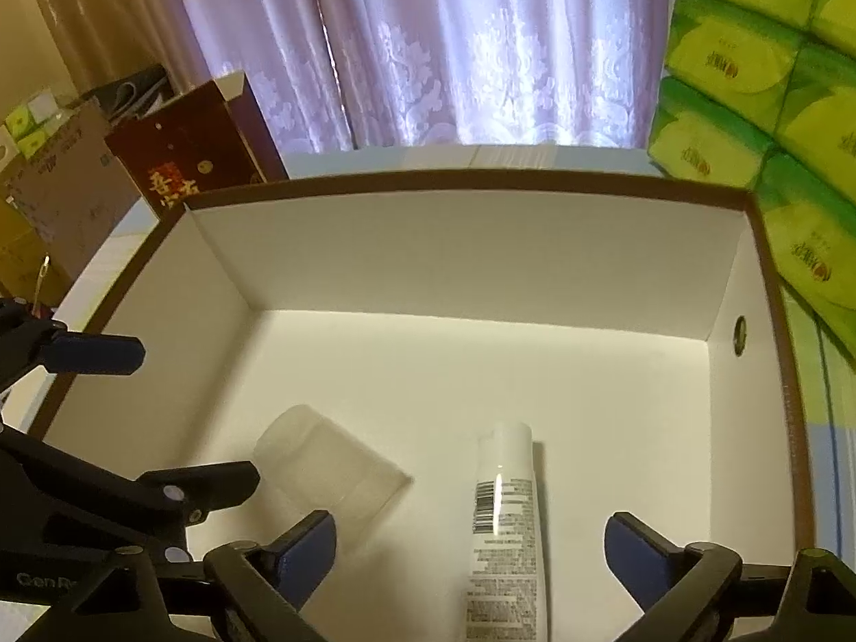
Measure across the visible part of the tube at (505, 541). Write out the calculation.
Real span: about 3.4 cm
Edges: (471, 541), (542, 541)
Span in the image = 542 - 471 = 71 px
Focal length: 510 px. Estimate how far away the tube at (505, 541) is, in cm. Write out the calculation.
Distance = focal length * real span / span in the image = 510 * 3.4 / 71 = 24.4 cm
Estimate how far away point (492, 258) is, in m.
0.28
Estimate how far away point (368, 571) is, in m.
0.26
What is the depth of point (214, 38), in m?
1.04
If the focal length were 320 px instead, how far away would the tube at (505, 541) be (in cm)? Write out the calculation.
Distance = focal length * real span / span in the image = 320 * 3.4 / 71 = 15.3 cm
